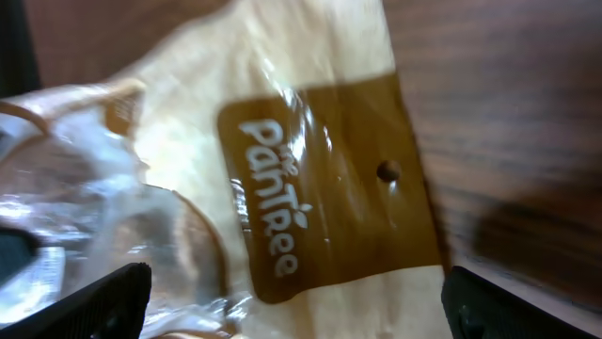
How much must you move, and which ways, to put your fingers on the brown header seen at [315, 199]?
=> Right 7 mm, up 9 mm and forward 34 mm.
